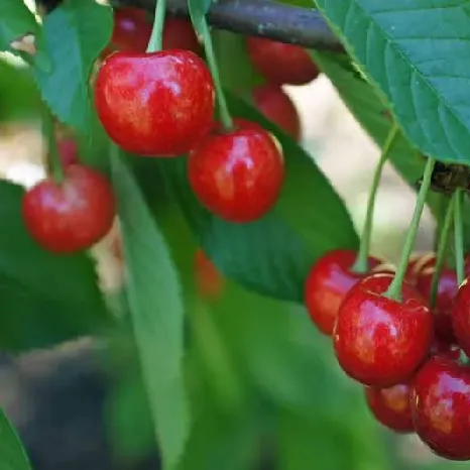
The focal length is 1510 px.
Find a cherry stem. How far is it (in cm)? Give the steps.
Position in the image: (371, 205)
Opposite edges: (359, 273), (395, 122)
Apparent span = sqrt((395 - 359)**2 + (273 - 122)**2) = 155 px
Actual span ~ 2.9 cm
Depth = focal length * actual span / apparent span = 1510 * 2.9 / 155 = 28.3 cm
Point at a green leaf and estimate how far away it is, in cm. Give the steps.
Position in the image: (153, 313)
Opposite edges: (117, 152), (174, 467)
Apparent span = sqrt((174 - 117)**2 + (467 - 152)**2) = 320 px
Actual span ~ 6.4 cm
Depth = focal length * actual span / apparent span = 1510 * 6.4 / 320 = 30.2 cm
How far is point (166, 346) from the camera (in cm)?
30.1
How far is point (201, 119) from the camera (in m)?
0.25
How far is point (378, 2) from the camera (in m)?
0.23
